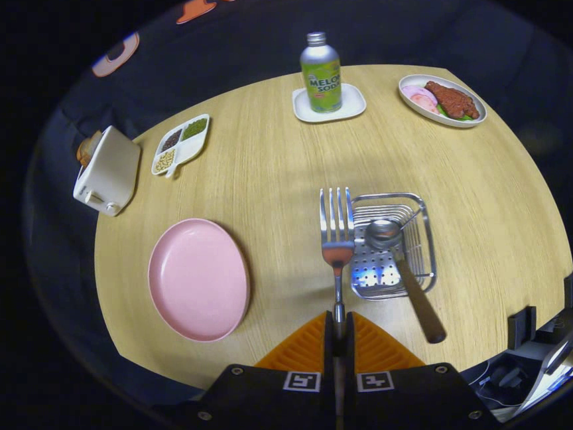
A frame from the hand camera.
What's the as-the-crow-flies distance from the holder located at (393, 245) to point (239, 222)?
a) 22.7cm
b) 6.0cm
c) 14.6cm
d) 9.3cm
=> a) 22.7cm
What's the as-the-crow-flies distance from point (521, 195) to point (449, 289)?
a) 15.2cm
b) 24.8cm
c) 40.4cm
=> b) 24.8cm
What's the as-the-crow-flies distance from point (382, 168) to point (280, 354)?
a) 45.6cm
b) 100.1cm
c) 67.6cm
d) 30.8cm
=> d) 30.8cm
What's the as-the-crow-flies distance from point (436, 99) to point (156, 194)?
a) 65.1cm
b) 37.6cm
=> a) 65.1cm
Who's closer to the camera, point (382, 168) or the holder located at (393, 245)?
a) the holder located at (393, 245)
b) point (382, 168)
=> a) the holder located at (393, 245)
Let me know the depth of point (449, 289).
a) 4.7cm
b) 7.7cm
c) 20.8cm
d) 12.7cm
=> c) 20.8cm
